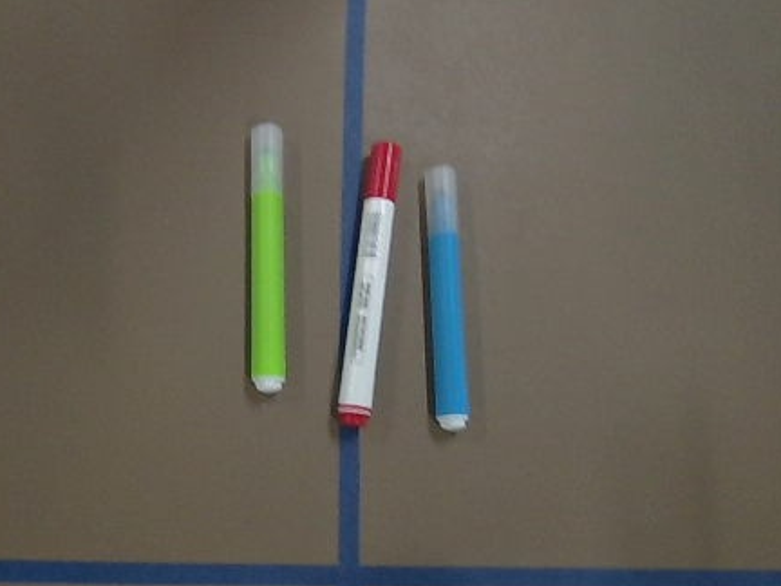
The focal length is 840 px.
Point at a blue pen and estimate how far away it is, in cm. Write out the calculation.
Position in the image: (449, 337)
Edges: (438, 167), (453, 431)
Apparent size = √((453 − 438)² + (431 − 167)²) = 264 px
Actual size ≈ 13.6 cm
Distance from the camera = focal length × actual size ÷ apparent size = 840 × 13.6 ÷ 264 = 43.3 cm
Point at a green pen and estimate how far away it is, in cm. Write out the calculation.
Position in the image: (268, 237)
Edges: (267, 123), (267, 393)
Apparent size = 393 − 123 = 270 px
Actual size ≈ 13.8 cm
Distance from the camera = focal length × actual size ÷ apparent size = 840 × 13.8 ÷ 270 = 42.9 cm
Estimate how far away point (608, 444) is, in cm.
42.0
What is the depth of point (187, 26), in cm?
42.7
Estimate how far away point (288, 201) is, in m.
0.419
